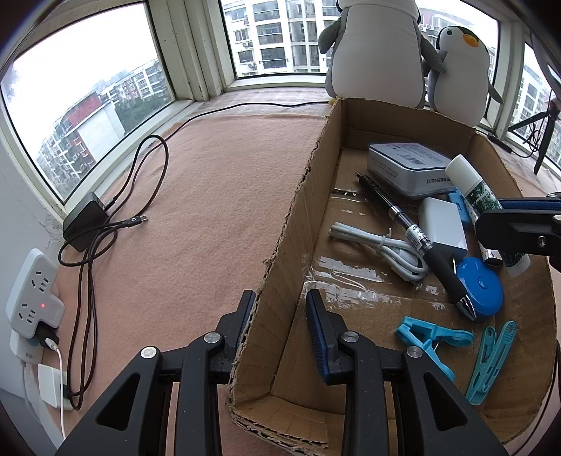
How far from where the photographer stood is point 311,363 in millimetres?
108

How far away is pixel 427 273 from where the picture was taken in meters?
0.120

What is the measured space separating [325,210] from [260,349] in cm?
12.4

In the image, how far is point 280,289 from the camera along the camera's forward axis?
0.310ft

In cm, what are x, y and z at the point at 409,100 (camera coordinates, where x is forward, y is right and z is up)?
(25.6, 21.1, 23.0)

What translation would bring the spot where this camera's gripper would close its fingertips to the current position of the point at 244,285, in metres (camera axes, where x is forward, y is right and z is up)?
(0.016, -0.026, 0.003)

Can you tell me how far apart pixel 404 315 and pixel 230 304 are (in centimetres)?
11.5

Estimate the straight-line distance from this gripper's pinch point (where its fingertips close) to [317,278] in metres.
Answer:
0.027

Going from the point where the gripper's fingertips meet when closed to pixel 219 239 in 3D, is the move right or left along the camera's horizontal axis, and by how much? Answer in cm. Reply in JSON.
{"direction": "left", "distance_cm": 5.1}

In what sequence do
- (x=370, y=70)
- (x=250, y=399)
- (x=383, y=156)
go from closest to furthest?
(x=250, y=399), (x=383, y=156), (x=370, y=70)

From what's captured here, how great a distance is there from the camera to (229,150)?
25.4cm

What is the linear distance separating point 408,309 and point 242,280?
0.115 m

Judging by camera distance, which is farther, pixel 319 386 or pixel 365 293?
pixel 365 293

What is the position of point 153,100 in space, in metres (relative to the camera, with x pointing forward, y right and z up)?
(0.343, -0.284, 0.308)

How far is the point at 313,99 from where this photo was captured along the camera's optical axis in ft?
1.123

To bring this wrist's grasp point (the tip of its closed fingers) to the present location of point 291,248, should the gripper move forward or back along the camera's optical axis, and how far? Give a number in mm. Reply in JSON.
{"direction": "back", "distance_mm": 27}

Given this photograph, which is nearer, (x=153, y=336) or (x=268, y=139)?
(x=153, y=336)

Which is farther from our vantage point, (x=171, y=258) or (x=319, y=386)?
(x=171, y=258)

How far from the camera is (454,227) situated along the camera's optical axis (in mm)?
120

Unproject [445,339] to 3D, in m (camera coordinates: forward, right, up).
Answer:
(0.088, 0.095, -0.058)

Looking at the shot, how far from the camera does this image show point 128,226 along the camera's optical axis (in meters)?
0.184

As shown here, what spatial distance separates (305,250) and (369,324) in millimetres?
61

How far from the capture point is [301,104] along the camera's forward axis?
32.9 cm

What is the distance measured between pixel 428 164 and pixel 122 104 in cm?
49.7

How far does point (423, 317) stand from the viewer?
0.111 m

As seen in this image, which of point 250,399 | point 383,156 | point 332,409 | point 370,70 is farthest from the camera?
point 370,70

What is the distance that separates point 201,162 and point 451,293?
283 mm
